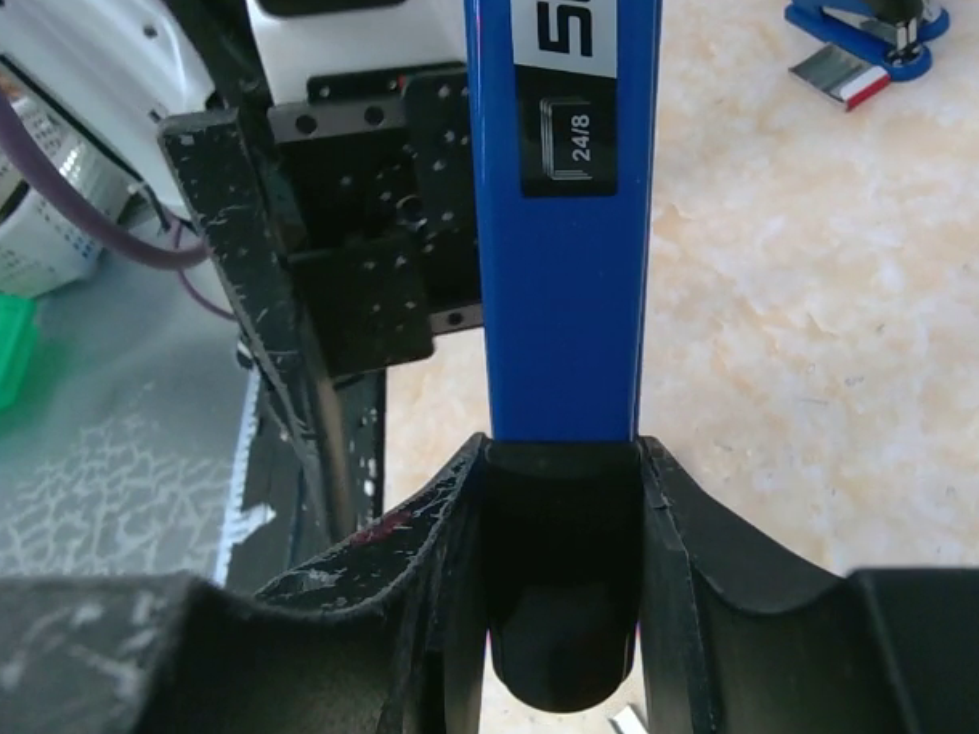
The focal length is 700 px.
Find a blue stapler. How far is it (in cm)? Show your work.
Pixel: (865, 8)
Opposite edges: (793, 23), (947, 23)
Size in pixels = 947 - 793 = 154 px
True size ≈ 11.9 cm
Depth = focal length · true size / size in pixels = 700 · 11.9 / 154 = 54.1 cm
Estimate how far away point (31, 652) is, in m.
0.031
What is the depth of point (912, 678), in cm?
3.5
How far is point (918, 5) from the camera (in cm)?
47.5
